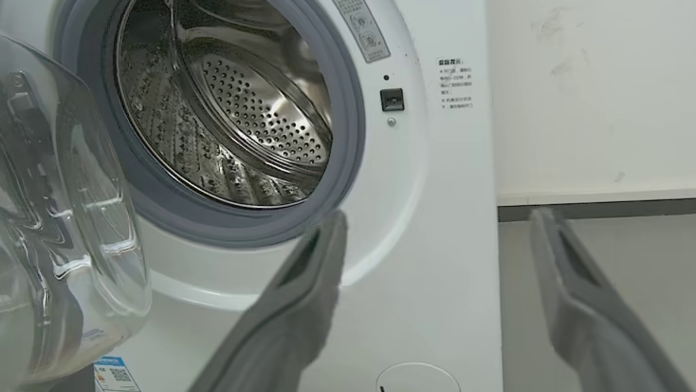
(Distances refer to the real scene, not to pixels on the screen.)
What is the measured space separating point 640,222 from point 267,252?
878 millimetres

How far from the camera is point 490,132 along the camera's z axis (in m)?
0.433

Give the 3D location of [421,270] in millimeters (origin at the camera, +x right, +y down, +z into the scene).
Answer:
(82, 84, 526)

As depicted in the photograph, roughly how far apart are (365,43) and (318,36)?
45 mm

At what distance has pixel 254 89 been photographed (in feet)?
2.994

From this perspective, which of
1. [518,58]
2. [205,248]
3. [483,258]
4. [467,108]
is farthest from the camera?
[518,58]

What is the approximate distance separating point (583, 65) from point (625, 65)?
0.282 ft

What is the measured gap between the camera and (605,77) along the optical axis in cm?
91.9

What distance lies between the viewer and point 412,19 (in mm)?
406

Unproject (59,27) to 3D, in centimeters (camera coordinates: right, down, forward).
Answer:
(-29.2, -17.2, 52.6)

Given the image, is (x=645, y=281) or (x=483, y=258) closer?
(x=483, y=258)

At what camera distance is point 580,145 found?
0.997 meters

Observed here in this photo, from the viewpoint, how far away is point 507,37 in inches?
36.95

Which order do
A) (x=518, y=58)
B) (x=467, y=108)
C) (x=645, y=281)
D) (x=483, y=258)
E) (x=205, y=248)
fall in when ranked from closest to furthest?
(x=467, y=108) → (x=483, y=258) → (x=205, y=248) → (x=645, y=281) → (x=518, y=58)

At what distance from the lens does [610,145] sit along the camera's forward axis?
0.978m

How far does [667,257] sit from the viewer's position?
0.876m

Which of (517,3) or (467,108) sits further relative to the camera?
(517,3)

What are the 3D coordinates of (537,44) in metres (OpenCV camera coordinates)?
(0.390, -0.318, 0.931)

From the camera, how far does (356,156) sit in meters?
0.506

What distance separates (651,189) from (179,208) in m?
0.980

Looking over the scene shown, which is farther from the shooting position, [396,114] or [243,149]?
[243,149]

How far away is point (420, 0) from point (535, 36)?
639 mm

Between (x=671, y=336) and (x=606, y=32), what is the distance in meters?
0.599
